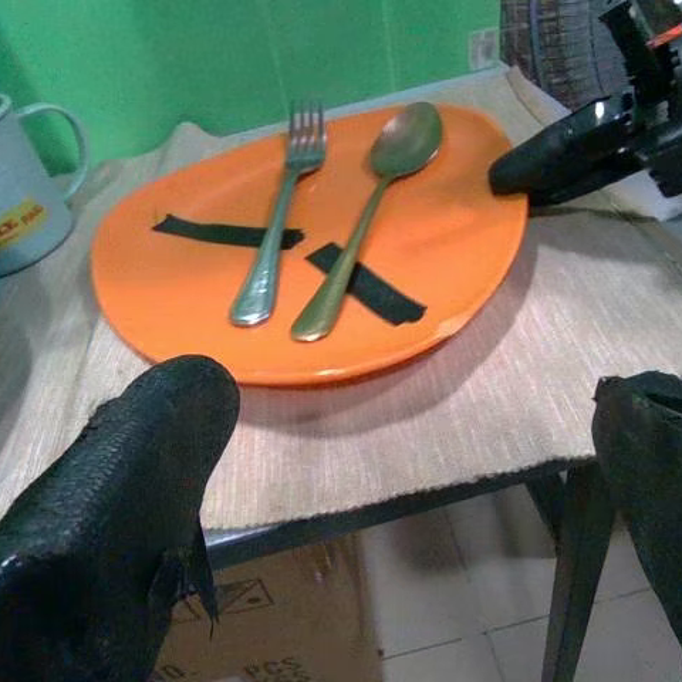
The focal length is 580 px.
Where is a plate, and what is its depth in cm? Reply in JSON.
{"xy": [475, 242], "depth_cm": 25.9}
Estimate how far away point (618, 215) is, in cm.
27.3
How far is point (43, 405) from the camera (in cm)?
24.4
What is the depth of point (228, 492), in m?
0.197
